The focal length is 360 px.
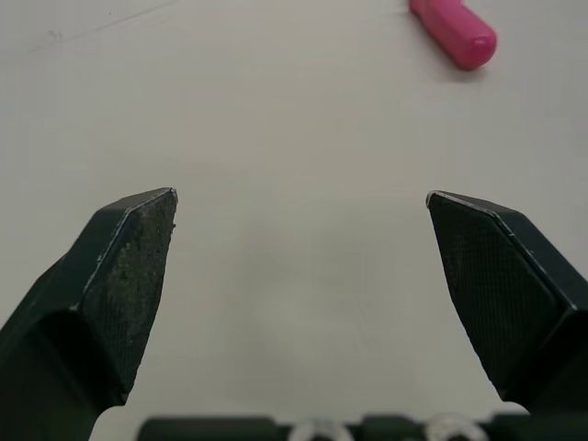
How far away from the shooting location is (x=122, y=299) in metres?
0.064

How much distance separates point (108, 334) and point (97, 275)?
11 millimetres

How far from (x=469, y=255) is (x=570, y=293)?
0.074 feet

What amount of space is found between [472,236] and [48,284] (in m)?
0.079

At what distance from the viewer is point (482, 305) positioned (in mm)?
72

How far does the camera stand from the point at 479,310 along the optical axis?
7.3cm

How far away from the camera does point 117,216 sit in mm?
67

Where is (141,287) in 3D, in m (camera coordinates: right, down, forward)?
(-0.031, 0.014, 0.072)

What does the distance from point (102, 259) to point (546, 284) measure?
0.073 m

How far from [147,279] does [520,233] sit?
0.074 metres

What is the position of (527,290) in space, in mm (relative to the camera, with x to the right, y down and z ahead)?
(40, 12, 61)

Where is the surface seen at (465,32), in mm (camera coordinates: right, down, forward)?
(109, -118, 225)

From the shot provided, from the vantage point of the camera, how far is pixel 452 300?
8.4cm

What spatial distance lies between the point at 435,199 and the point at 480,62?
0.552ft

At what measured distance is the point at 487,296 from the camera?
7.1 centimetres

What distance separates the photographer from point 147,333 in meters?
0.075

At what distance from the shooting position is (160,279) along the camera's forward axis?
3.34 inches

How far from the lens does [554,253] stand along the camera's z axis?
0.201 ft
